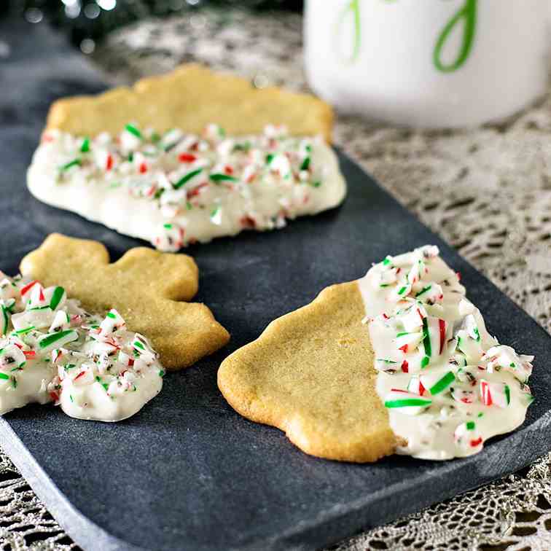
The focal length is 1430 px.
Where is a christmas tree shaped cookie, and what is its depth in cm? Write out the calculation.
Pixel: (189, 157)
Endpoints: (33, 159), (335, 157)
Size in pixels = √((335 − 33)² + (159 − 157)²) = 302 px
Physical size ≈ 9.0 cm
Depth = focal length × physical size / size in pixels = 1430 × 9.0 / 302 = 42.6 cm
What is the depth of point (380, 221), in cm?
42.1
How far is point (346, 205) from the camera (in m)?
0.428
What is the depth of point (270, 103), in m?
0.461
